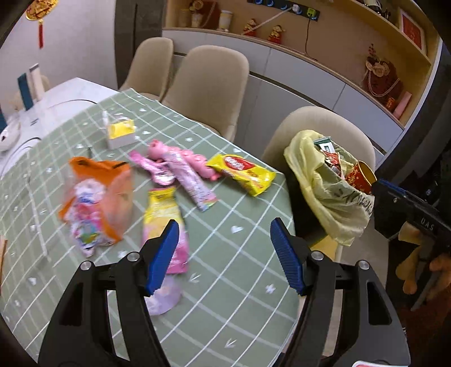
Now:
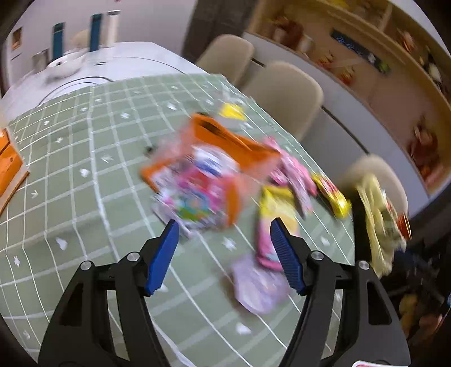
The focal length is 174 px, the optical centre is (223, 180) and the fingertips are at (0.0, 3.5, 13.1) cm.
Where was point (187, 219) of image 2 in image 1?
[86, 242]
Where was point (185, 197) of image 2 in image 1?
[82, 225]
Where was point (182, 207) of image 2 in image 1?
[82, 234]
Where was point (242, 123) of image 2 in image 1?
[137, 135]
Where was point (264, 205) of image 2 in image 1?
[147, 211]
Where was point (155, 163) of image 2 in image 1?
[64, 206]
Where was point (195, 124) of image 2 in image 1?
[74, 166]
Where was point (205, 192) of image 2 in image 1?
[89, 218]
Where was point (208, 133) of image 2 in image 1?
[85, 168]
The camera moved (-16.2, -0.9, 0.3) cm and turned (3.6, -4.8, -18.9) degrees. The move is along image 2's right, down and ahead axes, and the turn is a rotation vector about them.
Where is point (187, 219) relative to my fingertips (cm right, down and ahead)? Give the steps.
Same point in image 1: (86, 242)
Lens distortion: too large to triangulate
Estimated depth ≈ 19.4 cm
Right of the camera ≈ -4.2 cm
Down from the camera ≈ 4.5 cm
Offset = (right, down, depth) - fingertips = (-4.2, 4.5, 19.4) - (0.0, 3.5, 13.1) = (-4.2, 1.0, 6.3) cm
Is that point where the fingertips would close? no
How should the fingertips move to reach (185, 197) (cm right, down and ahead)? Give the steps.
Same point in image 1: (82, 225)
Lens distortion: too large to triangulate
Estimated depth ≈ 19.8 cm
Right of the camera = (x - centre x) · depth / focal length = (185 - 223) · 19.8 / 174 = -4.3 cm
Down from the camera = (y - centre y) · depth / focal length = (197 - 180) · 19.8 / 174 = 1.9 cm
Offset = (right, down, depth) - fingertips = (-4.3, 1.9, 19.8) - (0.0, 3.5, 13.1) = (-4.3, -1.6, 6.7) cm
Is that point where the fingertips would close? no
